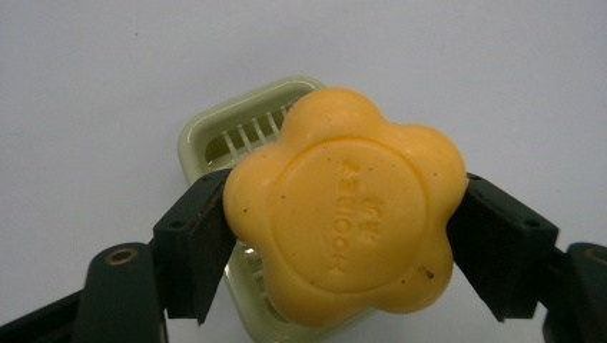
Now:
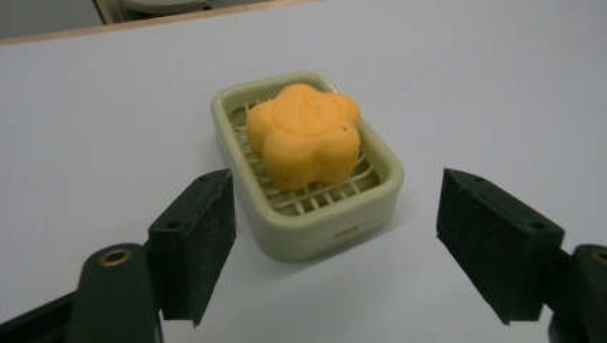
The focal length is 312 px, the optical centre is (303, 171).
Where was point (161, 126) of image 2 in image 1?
[126, 152]
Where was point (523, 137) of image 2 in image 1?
[580, 143]
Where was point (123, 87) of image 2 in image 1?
[69, 87]
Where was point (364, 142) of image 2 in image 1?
hidden
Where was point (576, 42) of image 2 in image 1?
out of view
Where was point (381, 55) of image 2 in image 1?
[405, 0]
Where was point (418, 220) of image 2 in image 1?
hidden
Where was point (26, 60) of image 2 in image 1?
out of view
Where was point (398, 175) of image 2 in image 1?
hidden
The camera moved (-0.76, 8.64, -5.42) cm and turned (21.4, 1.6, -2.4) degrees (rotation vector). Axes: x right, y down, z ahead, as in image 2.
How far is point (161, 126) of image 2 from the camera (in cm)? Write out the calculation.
Same point in image 1: (126, 152)
Lens distortion: small
Corrected for the turn = (126, 152) rotated by (-21.4, -1.6, 2.4) degrees = (104, 264)
Disparity in y = 264 - 126 = 138 px
Pixels from centre = 264 - 171 = 93 px
Depth = (focal length * move down - pixels from centre * move ahead) / disparity = (312 * 8.64 - 93 * (-5.42)) / 138 = (2695.68 - (-504.06)) / 138 = 3199.74 / 138 = 23.2 cm
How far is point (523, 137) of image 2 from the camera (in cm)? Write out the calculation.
Same point in image 1: (580, 143)
Lens distortion: small
Corrected for the turn = (580, 143) rotated by (-21.4, -1.6, 2.4) degrees = (575, 273)
Disparity in y = 273 - 137 = 136 px
Pixels from centre = 273 - 171 = 102 px
Depth = (focal length * move down - pixels from centre * move ahead) / disparity = (312 * 8.64 - 102 * (-5.42)) / 136 = (2695.68 - (-552.84)) / 136 = 3248.52 / 136 = 23.9 cm
